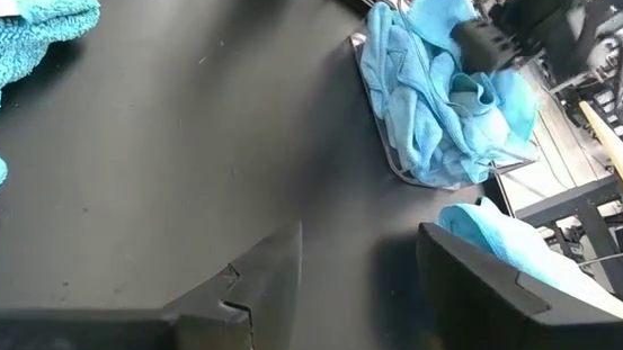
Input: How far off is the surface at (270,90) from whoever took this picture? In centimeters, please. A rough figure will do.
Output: 34 cm, roughly.
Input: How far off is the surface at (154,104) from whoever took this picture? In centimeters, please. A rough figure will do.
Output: 25 cm, roughly.
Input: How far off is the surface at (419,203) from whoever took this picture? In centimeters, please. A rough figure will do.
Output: 41 cm, roughly.
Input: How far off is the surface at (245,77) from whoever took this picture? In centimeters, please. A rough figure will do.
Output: 32 cm, roughly.
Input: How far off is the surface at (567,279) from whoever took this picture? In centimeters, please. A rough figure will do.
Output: 28 cm, roughly.
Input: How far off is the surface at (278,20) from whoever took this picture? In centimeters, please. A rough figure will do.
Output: 40 cm, roughly.
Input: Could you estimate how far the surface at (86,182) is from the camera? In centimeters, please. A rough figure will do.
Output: 20 cm from the camera.
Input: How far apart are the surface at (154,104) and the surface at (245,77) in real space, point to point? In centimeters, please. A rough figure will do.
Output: Close to 9 cm.
